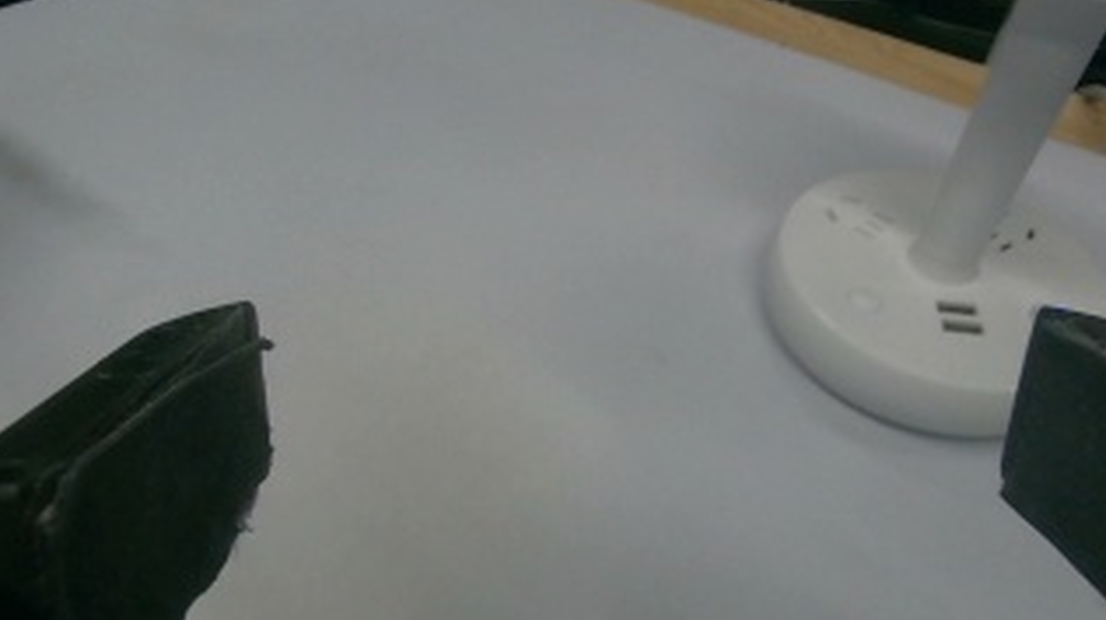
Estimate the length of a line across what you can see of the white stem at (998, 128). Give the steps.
Physical size ≈ 2.1 cm
Opposite edges: (973, 115), (1038, 149)
Size in the image = √((1038 - 973)² + (149 - 115)²) = 73 px
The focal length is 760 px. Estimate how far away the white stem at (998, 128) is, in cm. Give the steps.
Depth = focal length · physical size / size in the image = 760 · 2.1 / 73 = 21.9 cm
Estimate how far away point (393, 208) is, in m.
0.336
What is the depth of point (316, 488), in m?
0.238
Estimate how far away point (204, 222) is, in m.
0.328
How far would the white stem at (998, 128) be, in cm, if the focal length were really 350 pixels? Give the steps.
Depth = focal length · physical size / size in the image = 350 · 2.1 / 73 = 10.1 cm
